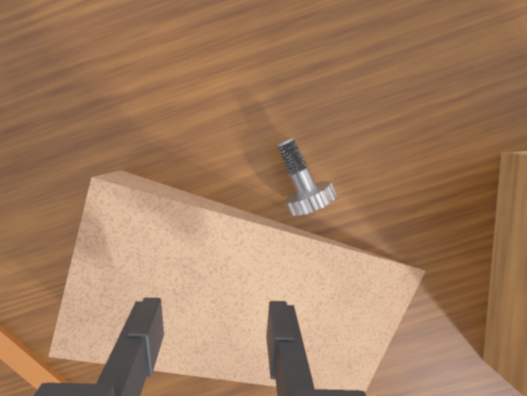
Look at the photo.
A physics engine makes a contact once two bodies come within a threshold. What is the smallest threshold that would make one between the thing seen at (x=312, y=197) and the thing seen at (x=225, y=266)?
~0.8 cm
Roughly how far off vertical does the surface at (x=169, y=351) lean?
~79 degrees
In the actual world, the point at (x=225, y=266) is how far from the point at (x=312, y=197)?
~5.2 cm
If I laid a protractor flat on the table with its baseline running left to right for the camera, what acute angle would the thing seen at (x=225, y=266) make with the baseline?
~20 degrees
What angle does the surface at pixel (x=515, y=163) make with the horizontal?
~90 degrees
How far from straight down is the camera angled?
~11 degrees
